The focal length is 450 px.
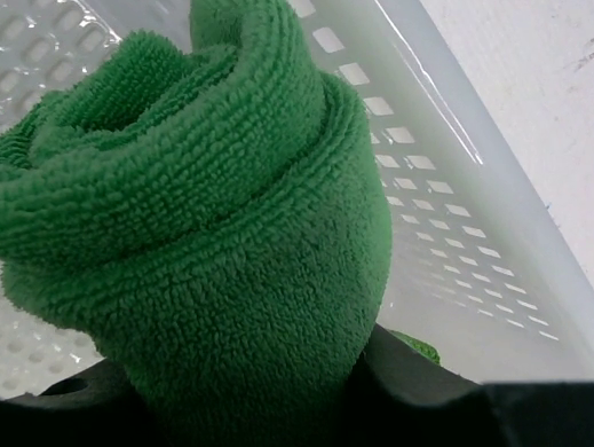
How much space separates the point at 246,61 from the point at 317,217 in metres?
0.03

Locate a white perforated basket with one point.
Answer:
(475, 234)

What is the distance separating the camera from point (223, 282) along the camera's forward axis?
68 millimetres

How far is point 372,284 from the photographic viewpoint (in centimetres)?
8.6

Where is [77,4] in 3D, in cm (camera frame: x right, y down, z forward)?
(-7.9, -7.9, 15.9)

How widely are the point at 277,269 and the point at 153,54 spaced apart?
0.145 feet

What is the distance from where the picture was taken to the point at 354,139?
77 millimetres

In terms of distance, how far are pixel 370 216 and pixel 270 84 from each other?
0.099 ft

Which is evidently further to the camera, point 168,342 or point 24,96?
point 24,96

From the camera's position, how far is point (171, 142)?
0.06 meters

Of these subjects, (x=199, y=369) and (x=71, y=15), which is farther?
(x=71, y=15)

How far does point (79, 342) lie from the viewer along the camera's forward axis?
0.656ft

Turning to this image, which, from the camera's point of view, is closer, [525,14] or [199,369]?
[199,369]

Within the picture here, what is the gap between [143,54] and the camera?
0.08 metres

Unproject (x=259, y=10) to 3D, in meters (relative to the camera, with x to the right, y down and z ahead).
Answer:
(-0.006, -0.035, 0.074)

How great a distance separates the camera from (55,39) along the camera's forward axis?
160 mm

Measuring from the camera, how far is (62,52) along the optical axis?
0.16m

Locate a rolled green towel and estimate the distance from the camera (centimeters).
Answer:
(203, 258), 6.6 centimeters

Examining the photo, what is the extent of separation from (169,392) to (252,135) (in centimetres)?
4.0
